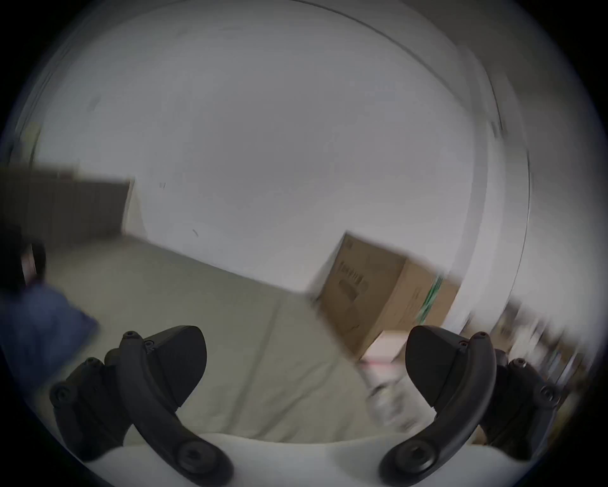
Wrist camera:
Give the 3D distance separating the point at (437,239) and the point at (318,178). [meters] approximately 1.307 m
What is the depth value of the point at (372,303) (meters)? approximately 0.696 m
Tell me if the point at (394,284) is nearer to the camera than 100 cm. yes
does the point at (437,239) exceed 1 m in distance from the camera yes
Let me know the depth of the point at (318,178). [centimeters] approximately 108.5 cm
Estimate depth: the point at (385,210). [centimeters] approximately 123.5 cm
